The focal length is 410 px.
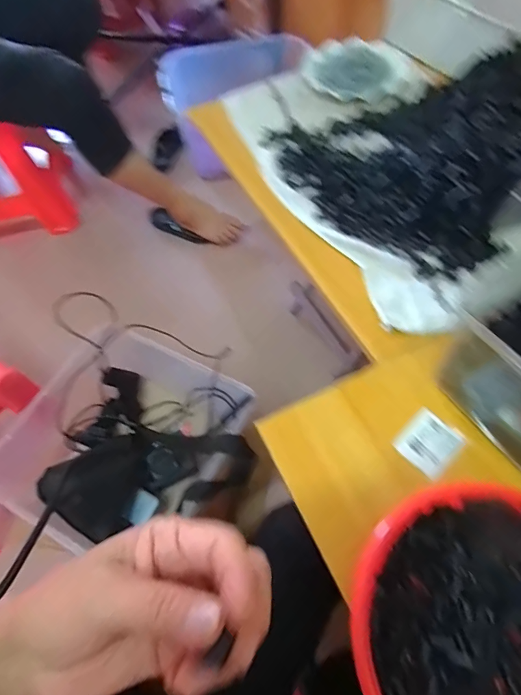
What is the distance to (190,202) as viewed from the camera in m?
1.193

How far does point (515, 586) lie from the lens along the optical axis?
35.1cm

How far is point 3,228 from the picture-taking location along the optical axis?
4.221ft

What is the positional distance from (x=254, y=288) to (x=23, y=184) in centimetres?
75.3

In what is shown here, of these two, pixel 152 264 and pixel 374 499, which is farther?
pixel 152 264

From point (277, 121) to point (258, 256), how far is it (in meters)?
0.511

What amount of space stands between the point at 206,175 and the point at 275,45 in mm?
450

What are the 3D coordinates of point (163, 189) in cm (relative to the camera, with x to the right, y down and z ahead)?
(-26.7, -43.5, 113.8)

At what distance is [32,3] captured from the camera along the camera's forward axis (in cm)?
104.2

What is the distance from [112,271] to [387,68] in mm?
859

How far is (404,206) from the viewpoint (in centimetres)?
56.6

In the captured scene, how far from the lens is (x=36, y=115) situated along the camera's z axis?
97.1 centimetres

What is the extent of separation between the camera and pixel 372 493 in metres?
0.396

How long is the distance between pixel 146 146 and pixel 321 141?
3.265ft

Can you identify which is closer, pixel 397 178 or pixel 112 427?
pixel 397 178

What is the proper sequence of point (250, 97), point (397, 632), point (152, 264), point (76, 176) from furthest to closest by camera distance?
point (76, 176) → point (152, 264) → point (250, 97) → point (397, 632)

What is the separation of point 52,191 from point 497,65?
1.206 m

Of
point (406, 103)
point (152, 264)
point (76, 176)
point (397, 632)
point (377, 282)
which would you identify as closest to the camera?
point (397, 632)

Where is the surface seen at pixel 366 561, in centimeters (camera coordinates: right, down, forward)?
(9.4, 19.0, 36.7)

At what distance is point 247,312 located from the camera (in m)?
1.311

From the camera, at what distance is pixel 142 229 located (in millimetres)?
1193

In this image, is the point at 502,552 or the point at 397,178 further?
the point at 397,178

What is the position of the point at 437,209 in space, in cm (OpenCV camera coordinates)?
(23.4, -18.3, 54.8)
